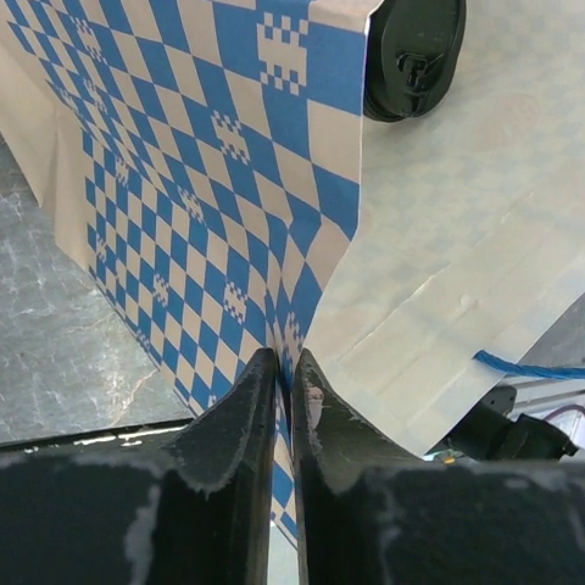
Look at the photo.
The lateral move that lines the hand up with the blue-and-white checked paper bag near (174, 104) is 2.9 centimeters to the left.
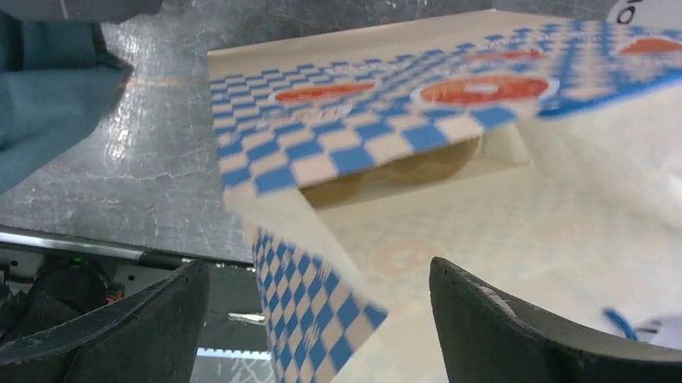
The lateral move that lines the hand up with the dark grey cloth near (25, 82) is 18.4 centimeters to the left.
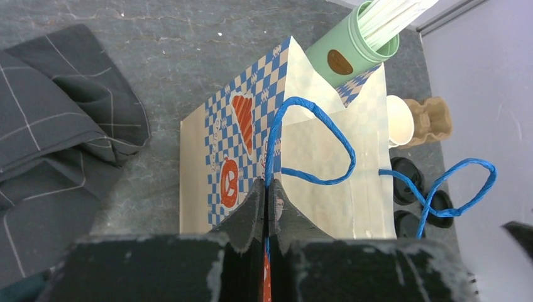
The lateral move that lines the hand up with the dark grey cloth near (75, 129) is 19.4 centimeters to the left.
